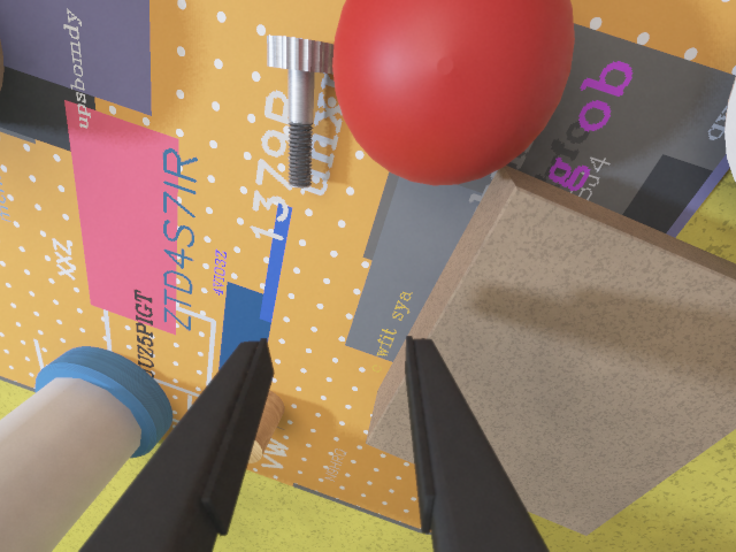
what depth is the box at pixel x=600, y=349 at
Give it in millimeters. It's roughly 136 mm from the lens.
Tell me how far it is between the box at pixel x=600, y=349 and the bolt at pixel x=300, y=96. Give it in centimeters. About 14.5 cm apart.
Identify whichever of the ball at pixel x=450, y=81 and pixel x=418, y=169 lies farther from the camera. It's pixel x=418, y=169.
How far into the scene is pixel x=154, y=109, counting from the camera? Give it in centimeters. I'd estimate 16.7 cm.
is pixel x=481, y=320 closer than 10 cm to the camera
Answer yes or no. no
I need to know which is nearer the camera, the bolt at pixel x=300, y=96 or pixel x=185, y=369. The nearer one is the bolt at pixel x=300, y=96.
